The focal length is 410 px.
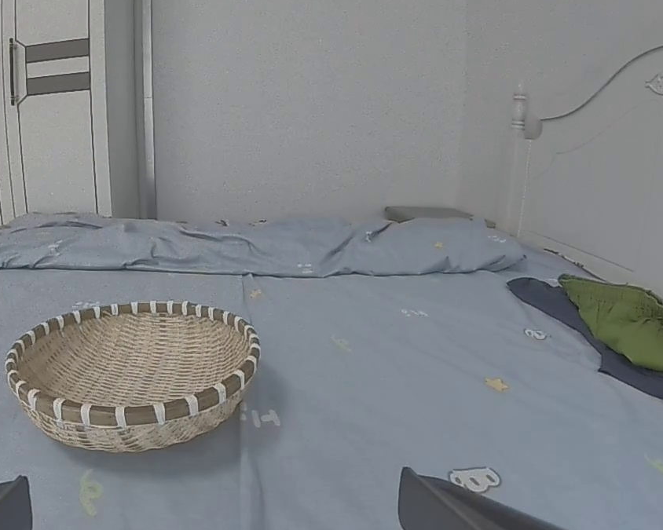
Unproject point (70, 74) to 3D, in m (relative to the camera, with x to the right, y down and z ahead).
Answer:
(-0.847, -0.675, 1.121)

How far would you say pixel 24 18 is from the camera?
1.013 metres

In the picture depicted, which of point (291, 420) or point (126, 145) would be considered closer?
point (291, 420)

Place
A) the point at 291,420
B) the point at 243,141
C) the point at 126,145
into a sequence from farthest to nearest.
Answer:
the point at 243,141 → the point at 126,145 → the point at 291,420

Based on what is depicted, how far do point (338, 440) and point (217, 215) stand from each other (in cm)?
165.1

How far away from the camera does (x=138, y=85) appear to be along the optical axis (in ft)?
5.288

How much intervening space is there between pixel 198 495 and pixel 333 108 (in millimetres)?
1863

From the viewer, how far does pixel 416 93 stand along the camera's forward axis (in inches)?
78.33

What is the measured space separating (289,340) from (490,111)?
1660 mm

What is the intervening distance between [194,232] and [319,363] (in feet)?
1.829

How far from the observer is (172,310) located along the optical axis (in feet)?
1.691

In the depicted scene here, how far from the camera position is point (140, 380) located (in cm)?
45.4

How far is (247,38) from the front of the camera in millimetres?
1719

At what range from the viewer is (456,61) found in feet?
6.551

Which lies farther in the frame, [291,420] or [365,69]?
[365,69]

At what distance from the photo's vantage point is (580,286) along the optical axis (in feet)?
2.739

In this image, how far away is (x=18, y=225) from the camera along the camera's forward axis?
0.988 m

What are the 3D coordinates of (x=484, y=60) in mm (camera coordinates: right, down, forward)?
(746, -937, 1817)

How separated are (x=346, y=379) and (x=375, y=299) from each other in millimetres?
313

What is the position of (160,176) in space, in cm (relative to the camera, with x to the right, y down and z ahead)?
(-78.5, -43.0, 178.0)

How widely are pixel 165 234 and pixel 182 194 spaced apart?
37.94 inches

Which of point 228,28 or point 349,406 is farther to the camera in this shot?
point 228,28

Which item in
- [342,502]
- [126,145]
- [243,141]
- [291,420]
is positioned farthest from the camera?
[243,141]
